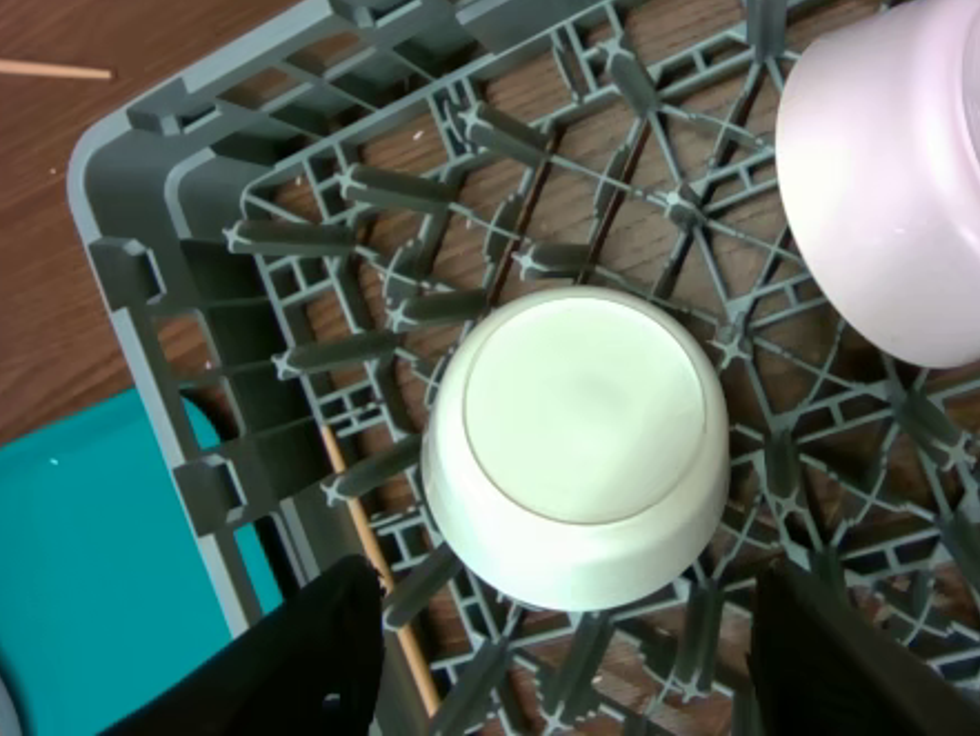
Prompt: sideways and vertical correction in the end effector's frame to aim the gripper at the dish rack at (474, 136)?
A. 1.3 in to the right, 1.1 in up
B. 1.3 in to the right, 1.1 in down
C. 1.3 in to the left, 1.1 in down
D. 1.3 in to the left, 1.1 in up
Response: D. 1.3 in to the left, 1.1 in up

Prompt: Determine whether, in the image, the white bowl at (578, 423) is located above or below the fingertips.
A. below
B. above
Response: B. above

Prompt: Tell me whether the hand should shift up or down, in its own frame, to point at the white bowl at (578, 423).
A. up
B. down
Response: B. down

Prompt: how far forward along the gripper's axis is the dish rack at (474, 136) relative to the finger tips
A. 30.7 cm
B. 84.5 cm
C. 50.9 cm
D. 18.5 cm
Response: D. 18.5 cm

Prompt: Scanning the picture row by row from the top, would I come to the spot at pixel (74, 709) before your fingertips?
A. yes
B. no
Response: B. no

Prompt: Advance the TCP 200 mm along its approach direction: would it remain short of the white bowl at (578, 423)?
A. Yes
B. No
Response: B. No

